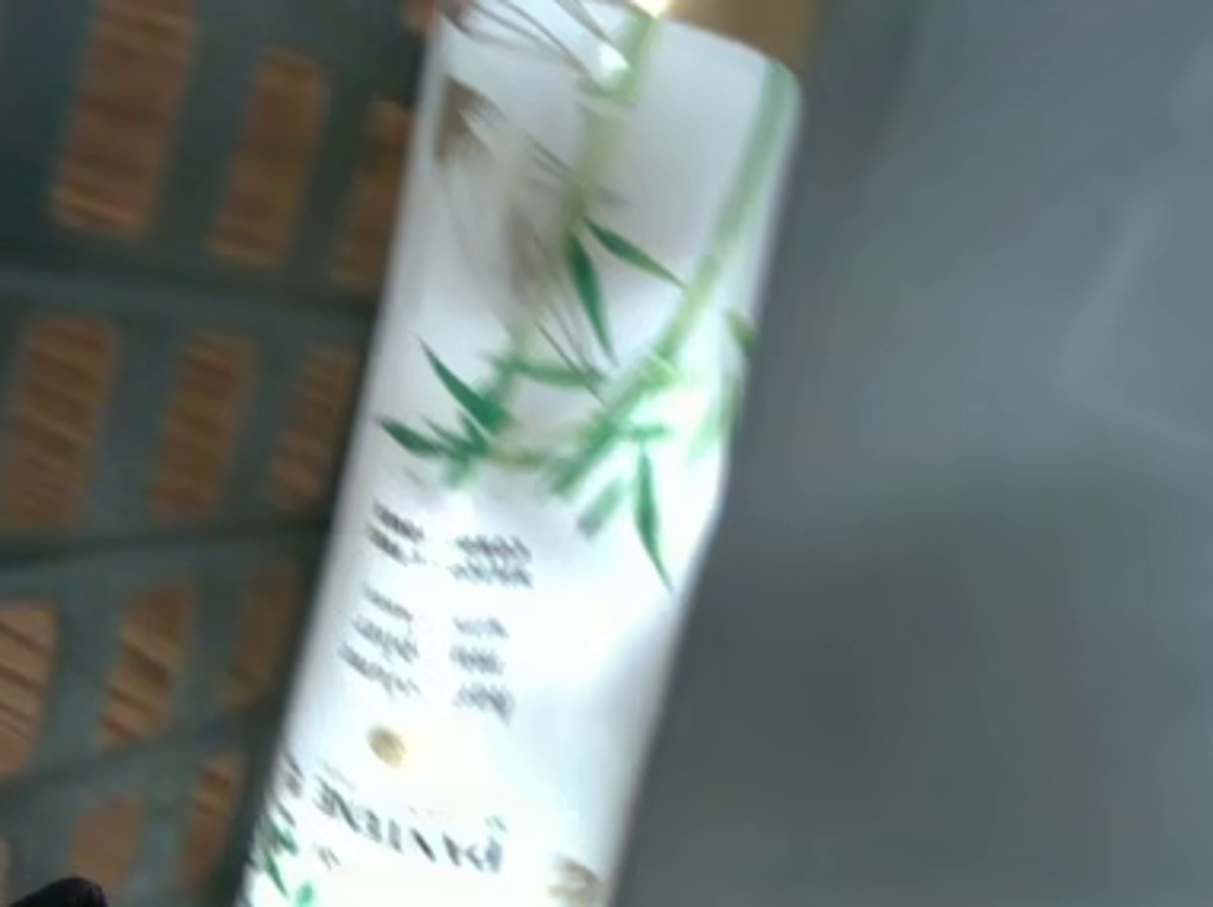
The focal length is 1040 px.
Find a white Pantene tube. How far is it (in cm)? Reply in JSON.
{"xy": [606, 116], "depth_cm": 12.4}
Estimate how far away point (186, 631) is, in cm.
15.7
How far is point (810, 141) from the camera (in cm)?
14.7
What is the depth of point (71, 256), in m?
0.116
